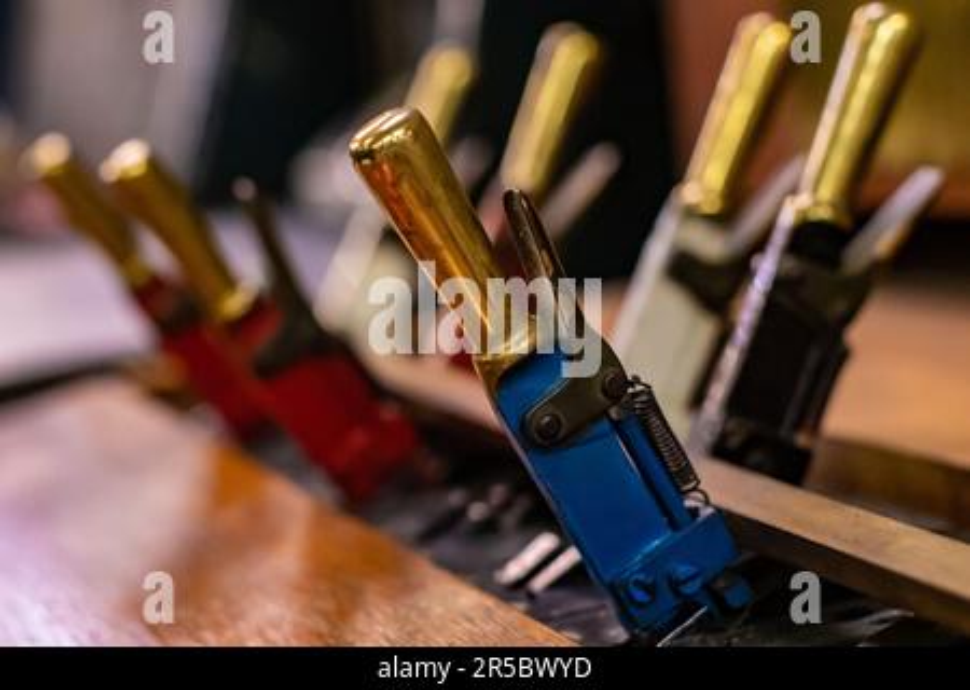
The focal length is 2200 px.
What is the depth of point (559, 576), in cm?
75.6
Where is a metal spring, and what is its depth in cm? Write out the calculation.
Location: (662, 436)
Edge pixels: (630, 378), (705, 501)
Size in pixels = √((705 - 630)² + (501 - 378)²) = 144 px
Actual size ≈ 4.2 cm
Depth = focal length × actual size / size in pixels = 2200 × 4.2 / 144 = 64.2 cm
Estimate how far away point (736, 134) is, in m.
0.766
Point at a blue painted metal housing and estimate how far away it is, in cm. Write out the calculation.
Location: (624, 509)
Edge pixels: (509, 369), (712, 611)
Size in pixels = √((712 - 509)² + (611 - 369)²) = 316 px
Actual size ≈ 9.3 cm
Depth = focal length × actual size / size in pixels = 2200 × 9.3 / 316 = 64.7 cm
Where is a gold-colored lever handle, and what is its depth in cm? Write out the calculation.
Location: (425, 199)
Edge pixels: (373, 119), (490, 324)
Size in pixels = √((490 - 373)² + (324 - 119)²) = 236 px
Actual size ≈ 6.5 cm
Depth = focal length × actual size / size in pixels = 2200 × 6.5 / 236 = 60.6 cm
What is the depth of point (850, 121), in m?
0.696
